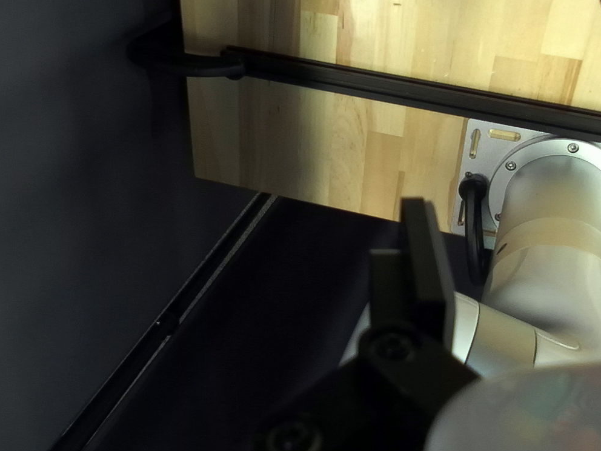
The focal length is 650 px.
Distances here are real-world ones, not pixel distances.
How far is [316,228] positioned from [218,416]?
384mm

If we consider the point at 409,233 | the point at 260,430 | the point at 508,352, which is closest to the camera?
the point at 260,430

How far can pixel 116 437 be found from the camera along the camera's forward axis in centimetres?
78.1

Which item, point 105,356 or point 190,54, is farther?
point 105,356

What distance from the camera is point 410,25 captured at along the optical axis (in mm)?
545

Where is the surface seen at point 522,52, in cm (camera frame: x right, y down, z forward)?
(18.5, -14.4, 52.2)

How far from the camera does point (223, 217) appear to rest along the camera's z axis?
3.343ft

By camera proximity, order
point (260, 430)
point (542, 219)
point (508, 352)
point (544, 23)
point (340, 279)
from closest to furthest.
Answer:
1. point (260, 430)
2. point (508, 352)
3. point (542, 219)
4. point (544, 23)
5. point (340, 279)

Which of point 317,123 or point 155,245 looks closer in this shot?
point 317,123

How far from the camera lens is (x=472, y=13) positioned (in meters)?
0.521

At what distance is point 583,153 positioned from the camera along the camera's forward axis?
526 mm

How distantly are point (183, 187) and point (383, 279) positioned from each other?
76.3cm

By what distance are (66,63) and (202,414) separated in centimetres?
43.9

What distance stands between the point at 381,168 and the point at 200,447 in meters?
0.397

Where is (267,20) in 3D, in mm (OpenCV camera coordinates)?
(-29, -187, 591)

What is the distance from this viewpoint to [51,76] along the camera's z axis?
0.587 meters

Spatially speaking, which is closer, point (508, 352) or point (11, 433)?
point (508, 352)

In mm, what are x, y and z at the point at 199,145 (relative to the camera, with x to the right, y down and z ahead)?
(-107, -85, 696)

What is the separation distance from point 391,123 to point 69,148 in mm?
307

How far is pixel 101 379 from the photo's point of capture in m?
0.776

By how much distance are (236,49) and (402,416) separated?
0.561m

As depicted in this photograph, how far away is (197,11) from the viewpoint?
0.612 m

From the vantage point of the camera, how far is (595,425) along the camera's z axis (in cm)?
6.8
